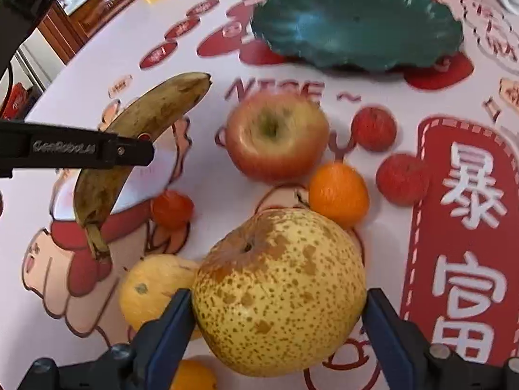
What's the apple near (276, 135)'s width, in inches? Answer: 2.4 inches
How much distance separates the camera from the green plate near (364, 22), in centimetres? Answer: 26.1 centimetres
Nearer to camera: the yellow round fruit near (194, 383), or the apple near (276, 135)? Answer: the yellow round fruit
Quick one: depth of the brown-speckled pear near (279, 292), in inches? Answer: 3.4 inches
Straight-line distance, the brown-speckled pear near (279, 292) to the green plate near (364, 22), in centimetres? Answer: 30.7 centimetres
